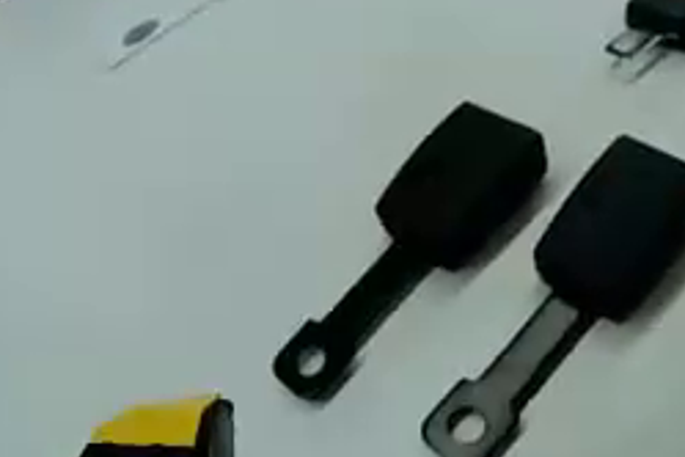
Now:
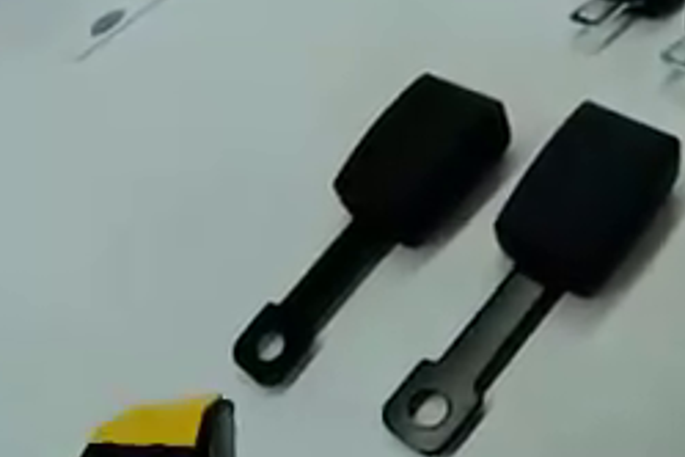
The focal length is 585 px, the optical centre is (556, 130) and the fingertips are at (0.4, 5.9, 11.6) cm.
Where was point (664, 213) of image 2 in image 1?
out of view
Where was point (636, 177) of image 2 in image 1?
[669, 209]
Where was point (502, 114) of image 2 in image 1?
[540, 144]
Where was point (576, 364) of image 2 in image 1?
[607, 386]
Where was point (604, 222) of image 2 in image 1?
[637, 251]
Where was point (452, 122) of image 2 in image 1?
[491, 151]
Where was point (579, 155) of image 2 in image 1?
[614, 187]
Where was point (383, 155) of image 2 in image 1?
[424, 181]
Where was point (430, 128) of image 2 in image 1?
[470, 156]
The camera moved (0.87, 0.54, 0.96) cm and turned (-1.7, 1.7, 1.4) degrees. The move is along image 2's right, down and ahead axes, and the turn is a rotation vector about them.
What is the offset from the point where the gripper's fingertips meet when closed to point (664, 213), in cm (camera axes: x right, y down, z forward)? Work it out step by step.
In image 1: out of view, so can't triangulate
Depth ~ 24.9 cm
Right of the camera = (x - centre x) * depth / focal length = (664 - 556) * 24.9 / 585 = 4.6 cm
Down from the camera = (y - centre y) * depth / focal length = (213 - 130) * 24.9 / 585 = 3.5 cm
Offset = (right, down, depth) - fingertips = (4.6, 3.5, 24.9) - (0.4, 5.9, 11.6) = (4.2, -2.4, 13.3) cm
If I closed now, would that point be between the fingertips? no
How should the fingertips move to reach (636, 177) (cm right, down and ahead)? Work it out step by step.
In image 1: (669, 209)
Lens distortion: too large to triangulate
Depth ~ 22.6 cm
Right of the camera = (x - centre x) * depth / focal length = (636 - 556) * 22.6 / 585 = 3.1 cm
Down from the camera = (y - centre y) * depth / focal length = (177 - 130) * 22.6 / 585 = 1.8 cm
Offset = (right, down, depth) - fingertips = (3.1, 1.8, 22.6) - (0.4, 5.9, 11.6) = (2.7, -4.1, 11.0) cm
If I closed now, would that point be between the fingertips? no
